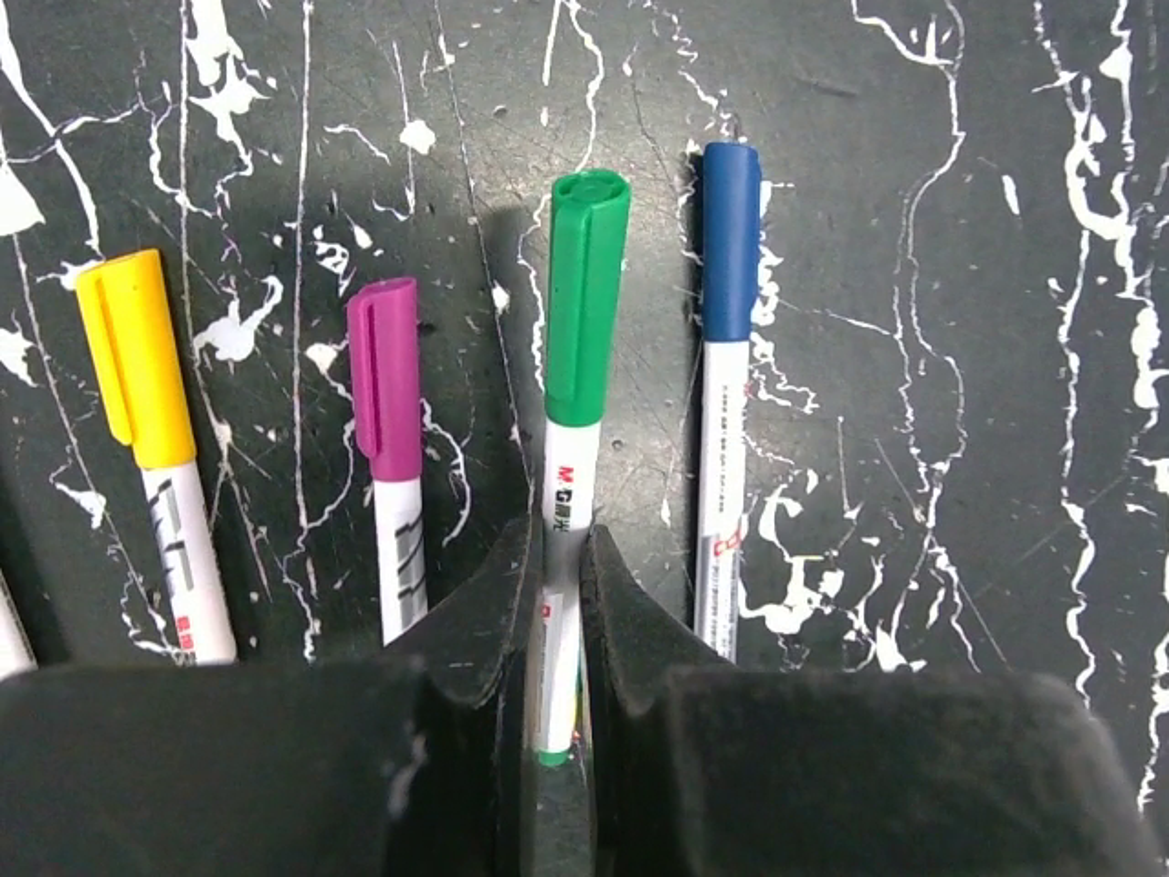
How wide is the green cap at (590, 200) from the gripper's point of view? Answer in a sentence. To grasp the green cap at (590, 200), the gripper must open about 10 mm.
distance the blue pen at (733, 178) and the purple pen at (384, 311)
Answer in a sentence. The blue pen at (733, 178) and the purple pen at (384, 311) are 77 mm apart.
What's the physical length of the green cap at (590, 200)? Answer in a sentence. Lengthwise, the green cap at (590, 200) comes in at around 41 mm.
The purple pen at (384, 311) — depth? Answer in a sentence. The purple pen at (384, 311) appears at a camera distance of 141 mm.
